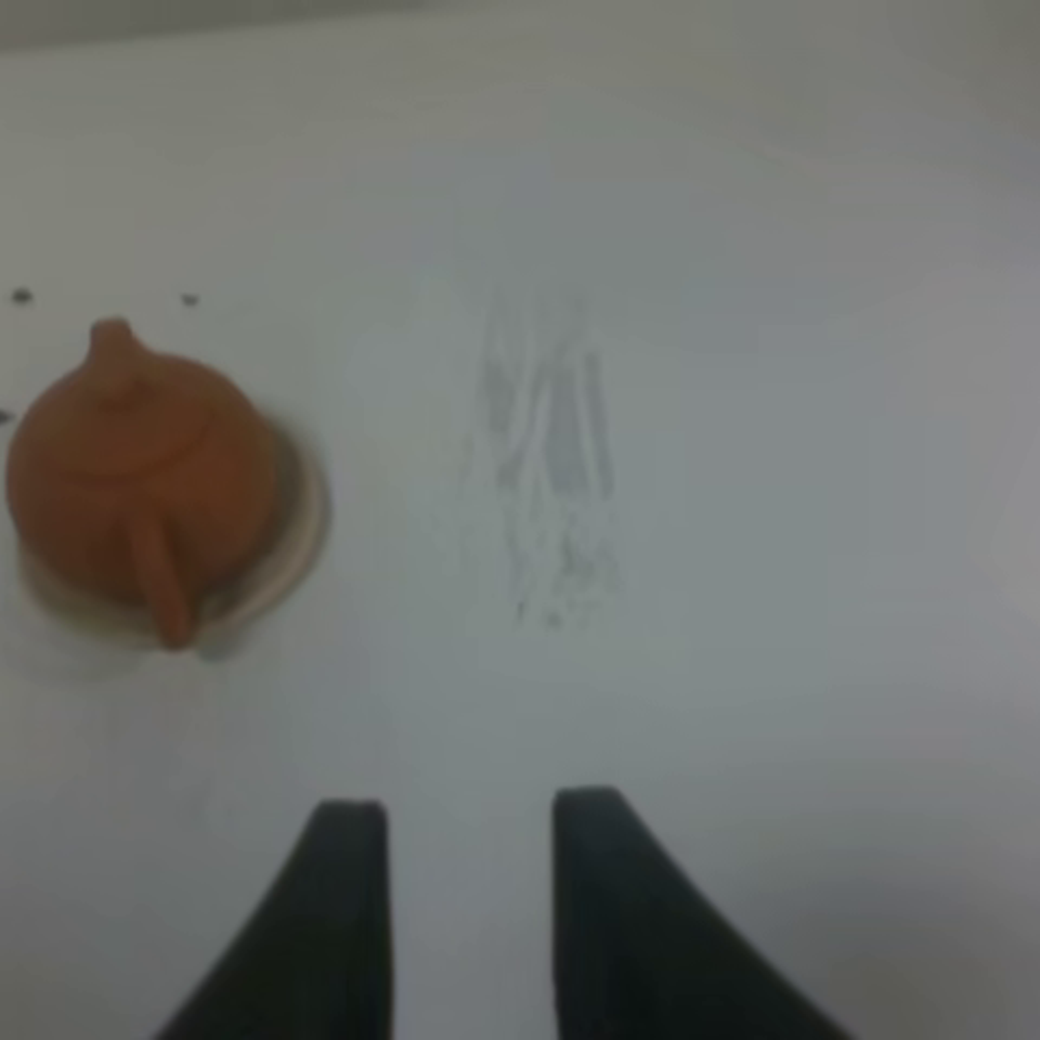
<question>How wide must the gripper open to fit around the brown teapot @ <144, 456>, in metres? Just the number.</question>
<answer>0.089</answer>
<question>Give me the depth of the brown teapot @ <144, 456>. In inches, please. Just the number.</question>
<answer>16.0</answer>
